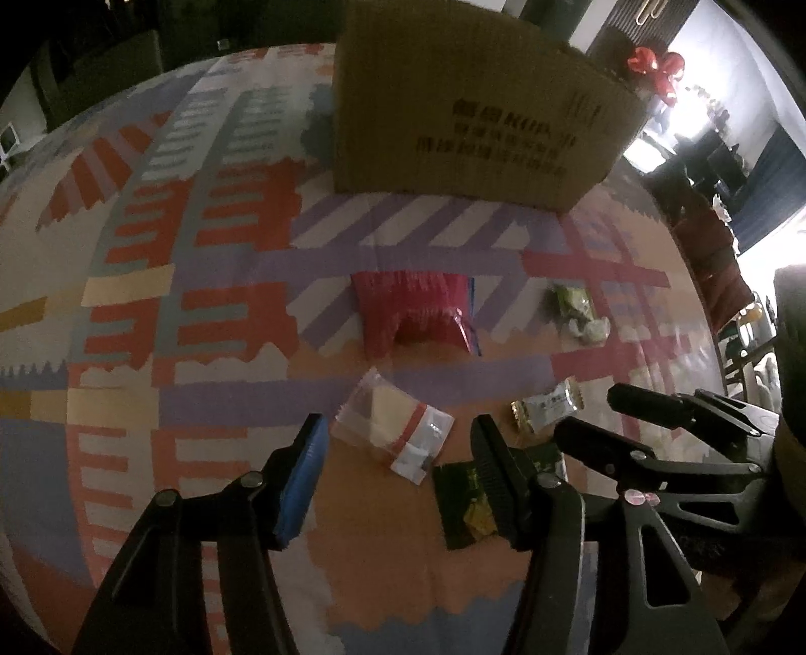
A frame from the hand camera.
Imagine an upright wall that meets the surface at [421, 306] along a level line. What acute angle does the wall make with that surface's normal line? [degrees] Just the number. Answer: 6
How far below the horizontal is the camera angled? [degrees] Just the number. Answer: 65
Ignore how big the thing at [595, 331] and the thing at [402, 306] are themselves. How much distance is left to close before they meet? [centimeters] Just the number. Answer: 9.2
